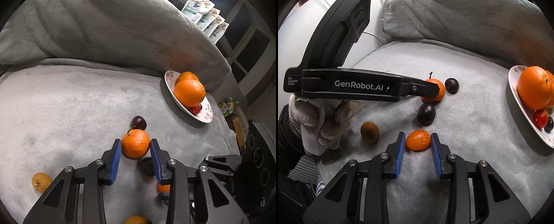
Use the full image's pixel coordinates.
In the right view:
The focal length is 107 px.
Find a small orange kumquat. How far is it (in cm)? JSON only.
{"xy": [418, 142], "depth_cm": 11.1}
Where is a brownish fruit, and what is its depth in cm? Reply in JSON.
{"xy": [370, 132], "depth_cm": 12.4}
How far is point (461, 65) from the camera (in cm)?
19.6
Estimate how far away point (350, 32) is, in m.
0.073
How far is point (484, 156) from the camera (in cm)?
9.5
